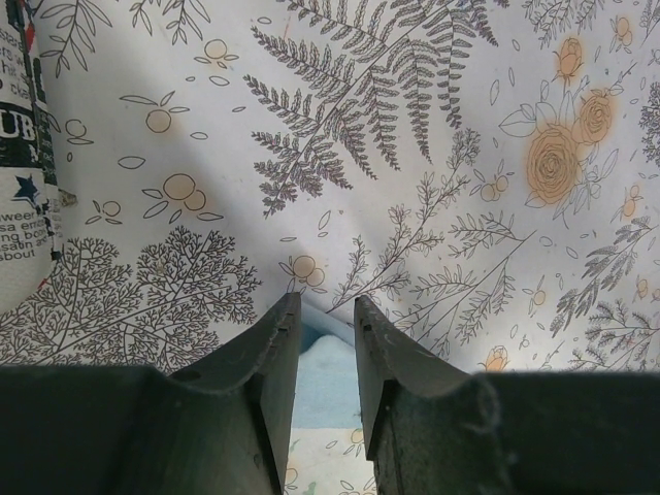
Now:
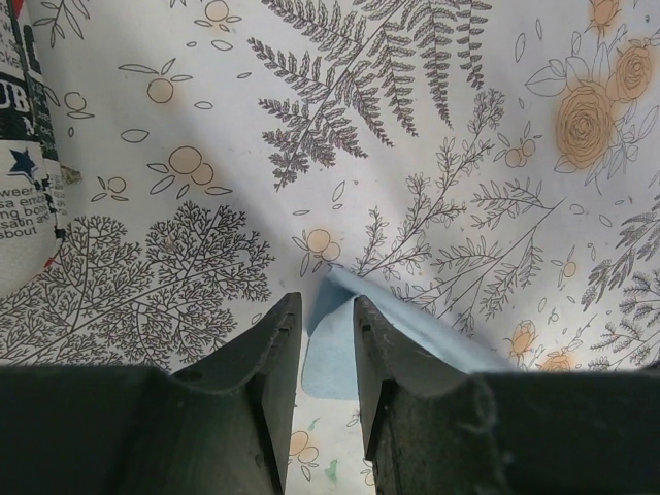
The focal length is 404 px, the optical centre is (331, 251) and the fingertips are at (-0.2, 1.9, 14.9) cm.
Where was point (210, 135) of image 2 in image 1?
[205, 164]
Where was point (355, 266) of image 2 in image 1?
[338, 291]
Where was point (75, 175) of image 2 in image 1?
[71, 198]
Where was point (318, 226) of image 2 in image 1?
[304, 252]
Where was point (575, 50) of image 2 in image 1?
[544, 96]
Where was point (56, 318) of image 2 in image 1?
[42, 337]
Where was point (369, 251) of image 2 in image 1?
[352, 277]
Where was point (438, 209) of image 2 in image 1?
[418, 239]
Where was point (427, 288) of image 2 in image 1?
[406, 313]
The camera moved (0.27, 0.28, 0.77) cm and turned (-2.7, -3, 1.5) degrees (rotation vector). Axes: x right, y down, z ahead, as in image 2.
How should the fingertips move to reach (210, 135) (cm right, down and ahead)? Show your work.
In image 1: (205, 164)
Lens distortion: small
With the camera's turn undone = (205, 164) rotated by (2.7, 3, -1.5) degrees = (224, 148)
Parallax in x = 224 - 210 = 14 px
Pixels from centre = 224 - 331 = -107 px
Depth = (focal length * move right - pixels from centre * move ahead) / parallax = (404 * 0.27 - (-107) * 0.77) / 14 = (109.08 - (-82.39)) / 14 = 191.47 / 14 = 13.7 cm
Right of the camera = (x - centre x) * depth / focal length = (210 - 331) * 13.7 / 404 = -4.1 cm
Down from the camera = (y - centre y) * depth / focal length = (135 - 251) * 13.7 / 404 = -3.9 cm
Offset = (right, down, depth) - fingertips = (-4.1, -3.9, 13.7) - (-0.2, 1.9, 14.9) = (-3.9, -5.8, -1.2) cm
Would closing now pinch that exact spot? no
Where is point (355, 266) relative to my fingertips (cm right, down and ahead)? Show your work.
In image 1: (338, 291)
Lens distortion: small
With the camera's turn undone = (338, 291) rotated by (2.7, 3, -1.5) degrees = (360, 271)
Parallax in x = 360 - 355 = 5 px, too small to triangulate
Estimated depth ≈ 17.6 cm
Right of the camera = (x - centre x) * depth / focal length = (355 - 331) * 17.6 / 404 = 1.0 cm
Down from the camera = (y - centre y) * depth / focal length = (266 - 251) * 17.6 / 404 = 0.7 cm
Offset = (right, down, depth) - fingertips = (1.0, 0.7, 17.6) - (-0.2, 1.9, 14.9) = (1.2, -1.2, 2.7) cm
Would closing now pinch that exact spot? no
